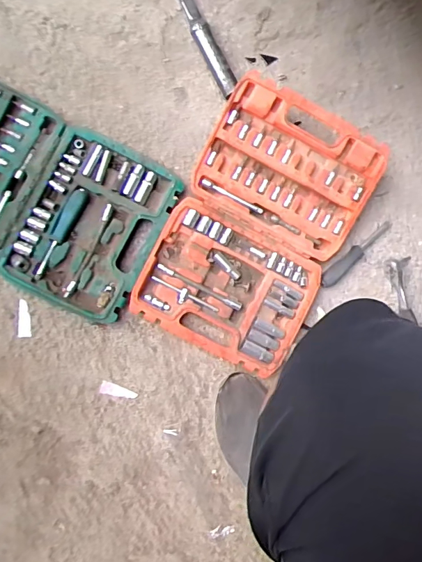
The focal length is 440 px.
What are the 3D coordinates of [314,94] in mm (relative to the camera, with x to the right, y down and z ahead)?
(171, -309, 723)

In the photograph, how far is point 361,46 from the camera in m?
0.730

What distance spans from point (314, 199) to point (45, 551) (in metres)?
0.659

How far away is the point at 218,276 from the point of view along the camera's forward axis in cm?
67.9

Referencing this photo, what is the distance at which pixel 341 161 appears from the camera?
662mm

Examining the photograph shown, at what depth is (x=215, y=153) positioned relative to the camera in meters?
0.658

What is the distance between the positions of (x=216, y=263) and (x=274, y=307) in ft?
0.368

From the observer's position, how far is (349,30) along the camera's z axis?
72.3 centimetres

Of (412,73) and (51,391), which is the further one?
(412,73)

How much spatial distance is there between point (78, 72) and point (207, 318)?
43.2 centimetres

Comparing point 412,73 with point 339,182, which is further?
point 412,73

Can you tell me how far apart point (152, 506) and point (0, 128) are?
615 millimetres

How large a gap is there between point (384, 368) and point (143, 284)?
0.481 m

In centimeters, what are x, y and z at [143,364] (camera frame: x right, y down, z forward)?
(-10.5, 12.8, 67.3)

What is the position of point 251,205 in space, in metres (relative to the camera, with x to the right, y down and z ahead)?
(0.062, -0.116, 0.667)

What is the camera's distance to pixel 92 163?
64.5 cm

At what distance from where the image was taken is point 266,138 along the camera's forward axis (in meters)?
0.653

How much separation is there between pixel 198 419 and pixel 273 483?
0.420 metres

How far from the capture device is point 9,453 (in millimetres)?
663

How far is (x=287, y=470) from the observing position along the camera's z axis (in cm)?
25.4
